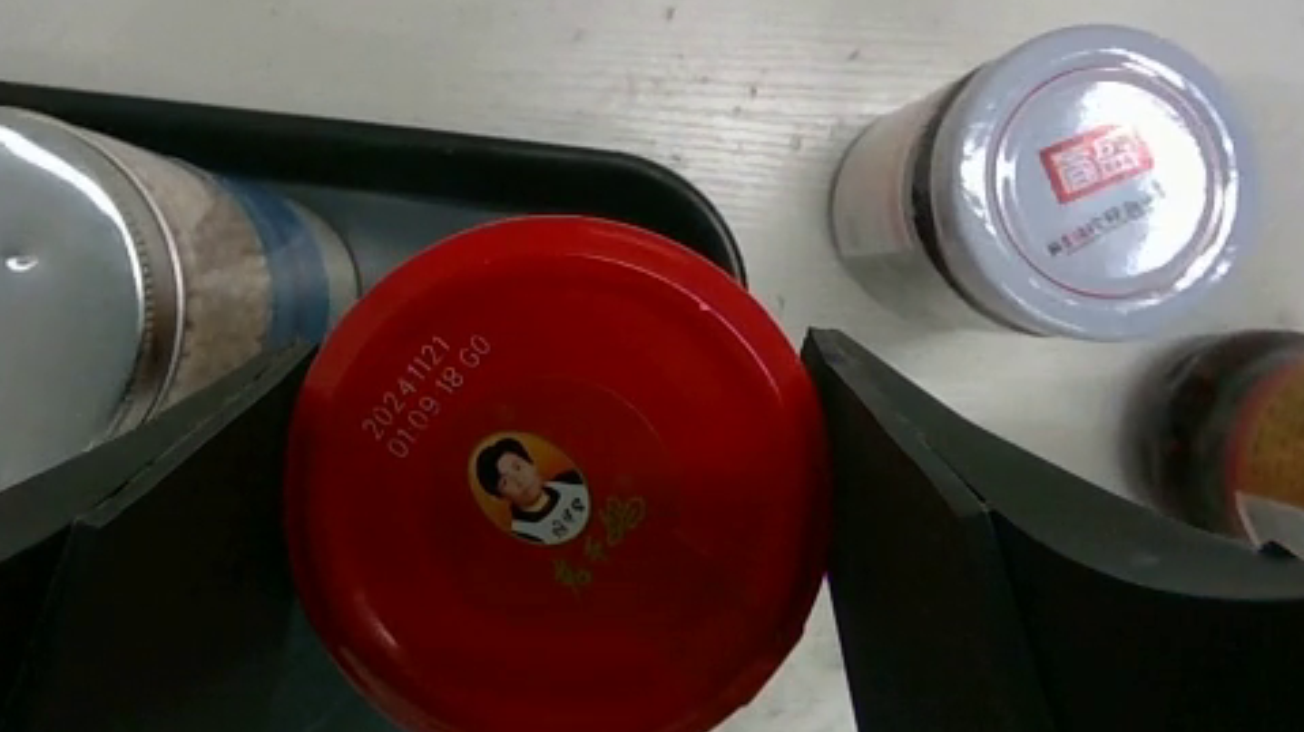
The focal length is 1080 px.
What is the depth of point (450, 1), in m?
0.297
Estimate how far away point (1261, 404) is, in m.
0.249
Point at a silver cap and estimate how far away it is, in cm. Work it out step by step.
Location: (1093, 164)
Edges: (932, 183), (1253, 183)
Size in pixels = 1253 - 932 = 321 px
True size: about 6.2 cm
Depth = focal length * true size / size in pixels = 1080 * 6.2 / 321 = 20.9 cm
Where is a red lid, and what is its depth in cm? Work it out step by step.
Location: (559, 463)
Edges: (287, 495), (828, 495)
Size in pixels = 828 - 287 = 541 px
True size: about 6.5 cm
Depth = focal length * true size / size in pixels = 1080 * 6.5 / 541 = 13.0 cm
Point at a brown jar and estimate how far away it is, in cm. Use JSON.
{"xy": [1297, 444], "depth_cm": 23.1}
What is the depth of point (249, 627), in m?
0.119
